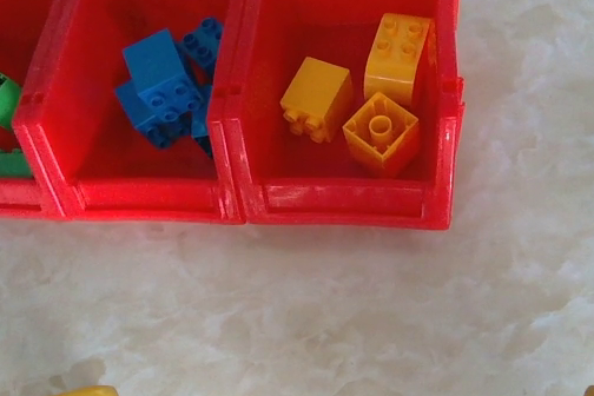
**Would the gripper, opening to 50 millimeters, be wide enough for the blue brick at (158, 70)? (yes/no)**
yes

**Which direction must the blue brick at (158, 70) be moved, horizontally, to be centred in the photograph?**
right

